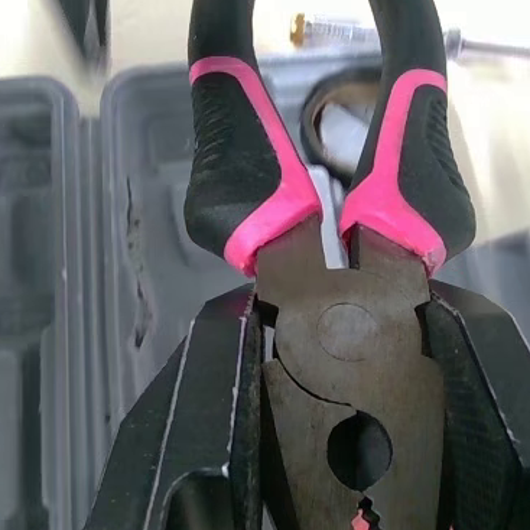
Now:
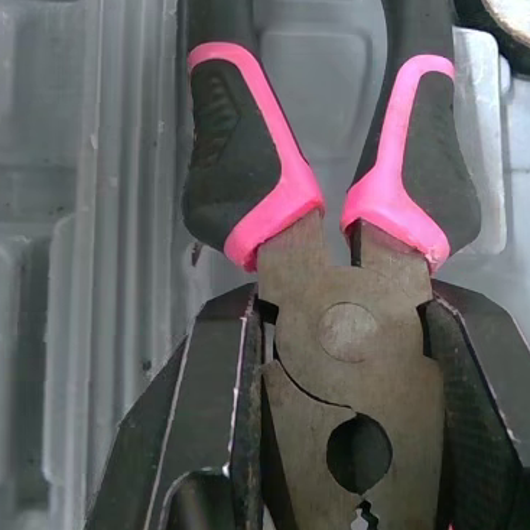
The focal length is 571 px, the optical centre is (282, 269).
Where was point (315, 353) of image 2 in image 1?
moved
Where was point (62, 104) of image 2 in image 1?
[44, 253]
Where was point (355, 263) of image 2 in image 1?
on the gripper
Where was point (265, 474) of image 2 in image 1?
on the gripper
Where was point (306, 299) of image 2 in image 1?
moved
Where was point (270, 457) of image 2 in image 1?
on the gripper
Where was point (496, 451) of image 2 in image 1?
on the gripper
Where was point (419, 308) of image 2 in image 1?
on the gripper
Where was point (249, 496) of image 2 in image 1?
on the gripper
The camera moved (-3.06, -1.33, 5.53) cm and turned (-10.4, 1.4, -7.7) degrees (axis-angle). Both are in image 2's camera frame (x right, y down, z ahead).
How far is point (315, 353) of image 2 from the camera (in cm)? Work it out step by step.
In image 1: it moved, so can't triangulate
Estimated depth ≈ 7.8 cm
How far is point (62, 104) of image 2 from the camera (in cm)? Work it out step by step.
In image 1: (44, 253)
Lens distortion: small
With the camera's turn undone = (44, 253) rotated by (10.4, -1.4, 7.7) degrees = (32, 113)
Shift in x = 32 - 62 = -30 px
Pixels from centre = 32 - 282 = -250 px
Depth = (focal length × move right - pixels from centre × move ahead) / shift = (571 × (-3.06) - (-250) × 5.53) / (-30) = (-1747.26 - (-1382.5)) / (-30) = -364.76 / (-30) = 12.2 cm
